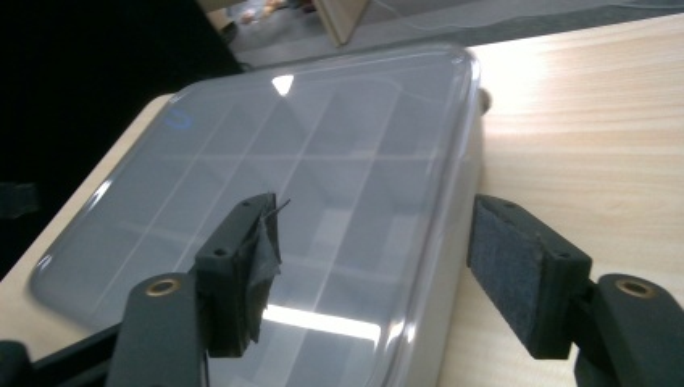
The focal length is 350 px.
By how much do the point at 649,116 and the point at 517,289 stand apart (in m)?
0.233

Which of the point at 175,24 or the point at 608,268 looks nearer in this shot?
the point at 608,268

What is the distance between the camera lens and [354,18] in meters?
1.462

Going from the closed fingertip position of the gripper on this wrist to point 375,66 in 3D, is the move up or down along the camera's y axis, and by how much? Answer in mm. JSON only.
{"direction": "up", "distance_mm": 99}

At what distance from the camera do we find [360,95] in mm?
254

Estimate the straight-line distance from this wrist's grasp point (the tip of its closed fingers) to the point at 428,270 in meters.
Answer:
0.067

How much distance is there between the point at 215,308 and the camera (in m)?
0.071

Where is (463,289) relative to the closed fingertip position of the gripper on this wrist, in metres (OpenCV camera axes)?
(0.067, 0.054, 0.106)

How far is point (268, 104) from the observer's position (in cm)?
29.5

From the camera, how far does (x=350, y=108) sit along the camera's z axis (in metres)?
0.252

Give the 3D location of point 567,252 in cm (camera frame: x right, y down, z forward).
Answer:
(4.5, 1.2, 6.9)

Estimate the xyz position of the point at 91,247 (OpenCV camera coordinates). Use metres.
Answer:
(-0.198, 0.043, 0.275)

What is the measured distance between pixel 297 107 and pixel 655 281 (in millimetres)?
247

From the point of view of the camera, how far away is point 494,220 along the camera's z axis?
3.47 inches

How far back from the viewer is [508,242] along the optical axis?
8.2 centimetres

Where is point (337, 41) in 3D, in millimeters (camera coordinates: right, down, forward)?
(-14, -619, 1425)

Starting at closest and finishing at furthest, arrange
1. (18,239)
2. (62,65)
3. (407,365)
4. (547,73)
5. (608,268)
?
(407,365) < (608,268) < (547,73) < (18,239) < (62,65)

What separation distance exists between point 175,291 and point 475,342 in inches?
7.33

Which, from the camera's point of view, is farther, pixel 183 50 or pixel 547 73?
pixel 183 50

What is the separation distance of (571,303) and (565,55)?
0.953 ft

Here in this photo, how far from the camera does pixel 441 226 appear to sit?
0.566 ft

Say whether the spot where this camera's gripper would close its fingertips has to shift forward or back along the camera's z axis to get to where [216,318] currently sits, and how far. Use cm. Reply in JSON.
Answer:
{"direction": "back", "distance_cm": 4.1}

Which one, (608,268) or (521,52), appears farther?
(521,52)

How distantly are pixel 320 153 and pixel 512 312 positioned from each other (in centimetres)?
17.9

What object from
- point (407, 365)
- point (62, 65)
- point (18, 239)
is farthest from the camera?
point (62, 65)

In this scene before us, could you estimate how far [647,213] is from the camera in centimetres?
19.9

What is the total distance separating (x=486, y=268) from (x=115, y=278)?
0.837ft
